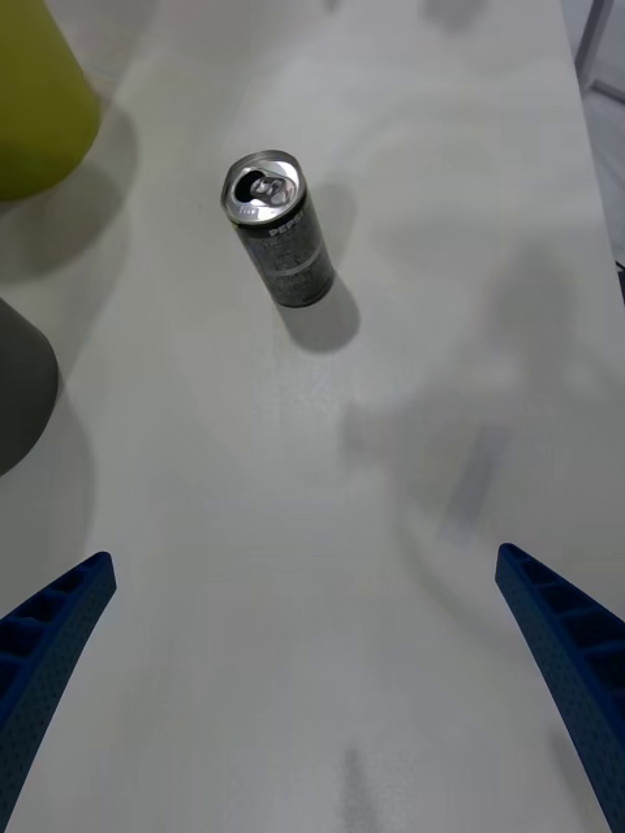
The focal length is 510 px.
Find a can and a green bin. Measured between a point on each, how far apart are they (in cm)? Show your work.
Can: pixel (276, 228), depth ≈ 30.1 cm
Green bin: pixel (38, 104), depth ≈ 43.1 cm
Gap across the image ≈ 26.2 cm
Depth gap = 43.1 - 30.1 = 13.0 cm
Straight-line distance = √(gap across the image² + depth gap²) = √(26.2² + 13.0²) = 29.2 cm
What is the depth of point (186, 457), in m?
0.374
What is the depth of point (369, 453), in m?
0.346
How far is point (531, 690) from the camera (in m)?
0.287
